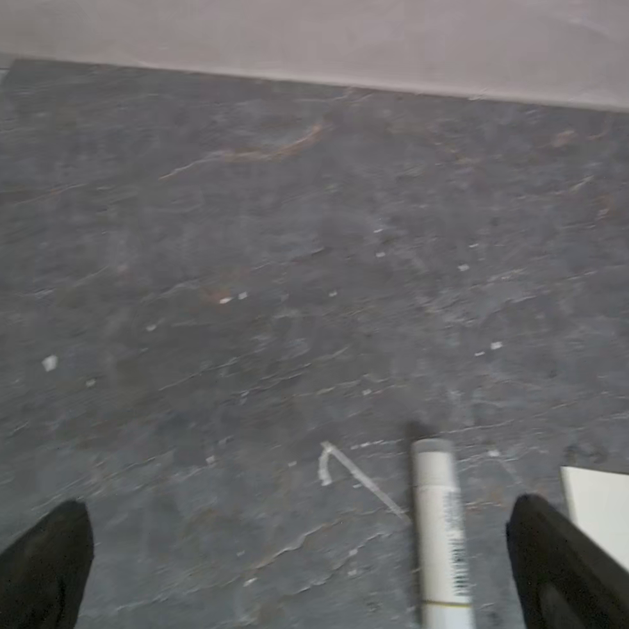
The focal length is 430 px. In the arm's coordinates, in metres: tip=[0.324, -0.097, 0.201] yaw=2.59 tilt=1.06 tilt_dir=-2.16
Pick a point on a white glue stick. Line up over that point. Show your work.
White glue stick: pixel (441, 537)
Where the gripper would land: (280, 569)
Error right in the image ≈ 0.093 m
Error up in the image ≈ 0.013 m
Image right, in the arm's axes = (cos(yaw), sin(yaw)) = (cos(2.59), sin(2.59)) = (-0.852, 0.524)
Image up, in the arm's axes = (-sin(yaw), cos(yaw)) = (-0.524, -0.852)
Move = error right × image right + error up × image up = 0.093 × (-0.852, 0.524) + 0.013 × (-0.524, -0.852) = (-0.086, 0.038) m
Target = tip + move = (0.324, -0.097) + (-0.086, 0.038) = (0.238, -0.059) m
Length of the move = √((-0.086)² + 0.038²) = 0.094 m
Already lined up (within 0.02 m)? 0.094 ≥ 0.02, so no
